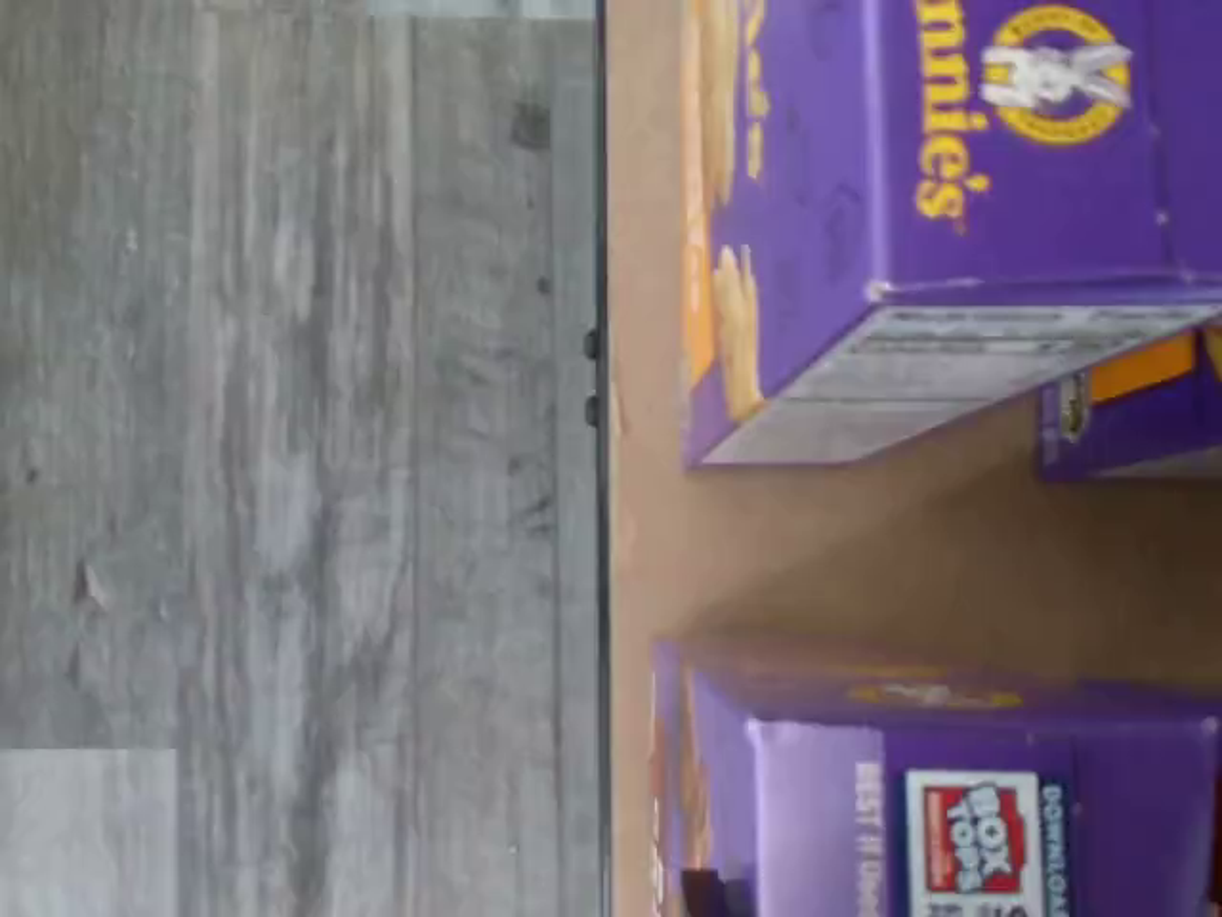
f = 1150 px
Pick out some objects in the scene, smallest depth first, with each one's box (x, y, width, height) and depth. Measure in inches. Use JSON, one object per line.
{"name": "purple cardboard box", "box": [680, 0, 542, 466], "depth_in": 5.0}
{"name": "purple cardboard box", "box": [1039, 327, 183, 154], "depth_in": 10.4}

